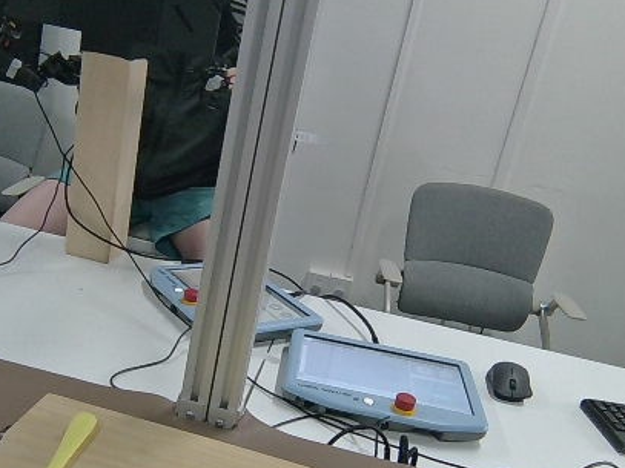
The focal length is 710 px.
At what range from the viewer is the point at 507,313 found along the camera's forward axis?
87.23 inches

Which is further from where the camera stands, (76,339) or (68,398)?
(76,339)

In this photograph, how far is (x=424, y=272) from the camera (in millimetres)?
2215

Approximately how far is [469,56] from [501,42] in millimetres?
109

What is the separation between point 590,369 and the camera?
4.524 ft

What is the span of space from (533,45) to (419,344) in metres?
1.506

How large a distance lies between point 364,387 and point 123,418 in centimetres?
46.0

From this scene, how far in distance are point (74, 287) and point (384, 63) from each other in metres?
1.586

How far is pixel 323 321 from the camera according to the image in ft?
4.086

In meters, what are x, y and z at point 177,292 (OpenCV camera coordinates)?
(-0.240, 0.104, 1.244)

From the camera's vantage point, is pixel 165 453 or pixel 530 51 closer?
pixel 165 453

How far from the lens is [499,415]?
112.3 cm

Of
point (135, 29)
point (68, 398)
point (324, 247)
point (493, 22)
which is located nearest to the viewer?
point (68, 398)

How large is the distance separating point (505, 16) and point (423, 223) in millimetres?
766

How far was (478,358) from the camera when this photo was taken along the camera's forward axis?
131.2cm

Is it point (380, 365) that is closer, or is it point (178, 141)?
point (380, 365)

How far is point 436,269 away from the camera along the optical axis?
2.230m

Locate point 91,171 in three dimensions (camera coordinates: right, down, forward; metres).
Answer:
(-0.425, -0.121, 1.348)

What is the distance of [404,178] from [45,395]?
2.028 meters

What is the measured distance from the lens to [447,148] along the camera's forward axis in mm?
2576

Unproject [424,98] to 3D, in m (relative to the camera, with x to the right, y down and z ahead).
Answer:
(0.384, -0.465, 2.534)

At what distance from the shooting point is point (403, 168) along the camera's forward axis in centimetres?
260.9

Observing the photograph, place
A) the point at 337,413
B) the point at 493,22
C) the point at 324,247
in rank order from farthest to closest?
the point at 324,247 → the point at 493,22 → the point at 337,413
